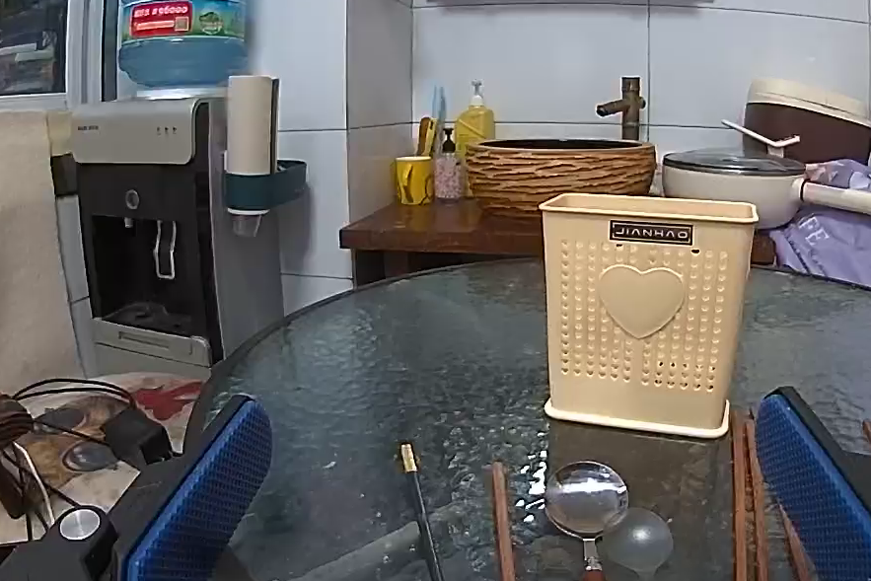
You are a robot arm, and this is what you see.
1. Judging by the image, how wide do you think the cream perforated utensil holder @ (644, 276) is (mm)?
129 millimetres.
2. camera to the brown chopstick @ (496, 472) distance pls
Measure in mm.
347 millimetres.
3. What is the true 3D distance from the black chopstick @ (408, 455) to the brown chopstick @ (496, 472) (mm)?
59 millimetres.
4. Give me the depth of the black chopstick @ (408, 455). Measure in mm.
363 millimetres.
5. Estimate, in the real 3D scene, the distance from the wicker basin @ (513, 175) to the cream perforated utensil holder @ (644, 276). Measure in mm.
718 millimetres.
